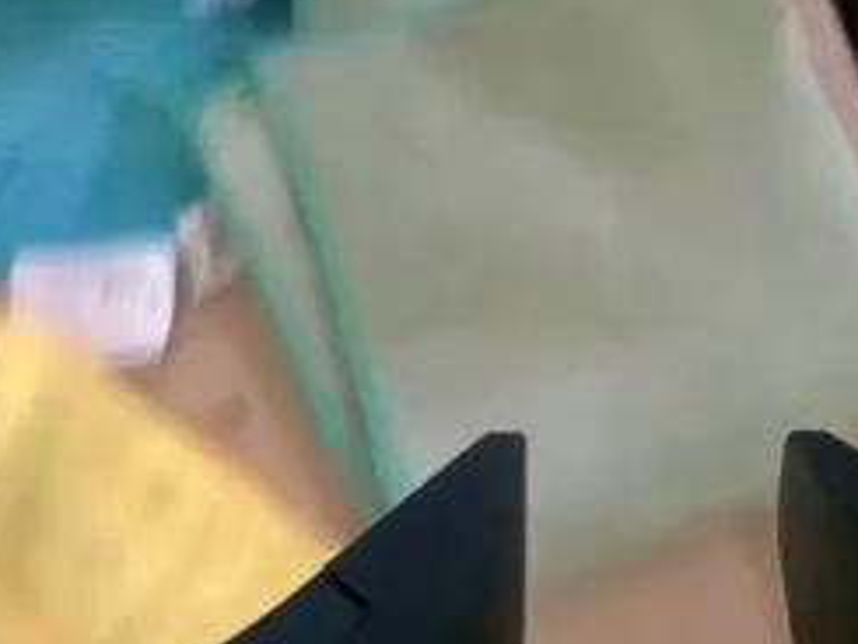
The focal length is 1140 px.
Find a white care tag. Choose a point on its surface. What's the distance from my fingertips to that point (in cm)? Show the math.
Where the fingertips would meet: at (655, 504), depth ≈ 11.0 cm
White care tag: at (92, 288), depth ≈ 35.2 cm
Ahead = object depth - fingertip depth = 35.2 - 11.0 = 24.2 cm
Right of the fingertips ≈ -15.2 cm
Down from the fingertips ≈ -2.5 cm
Total distance = √(ahead² + right² + down²) = √(24.2² + (-15.2)² + (-2.5)²) = 28.7 cm
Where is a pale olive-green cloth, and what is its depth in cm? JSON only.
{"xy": [558, 229], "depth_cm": 38.6}
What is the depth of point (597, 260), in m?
0.385
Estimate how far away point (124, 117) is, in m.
0.372
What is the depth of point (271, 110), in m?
0.375
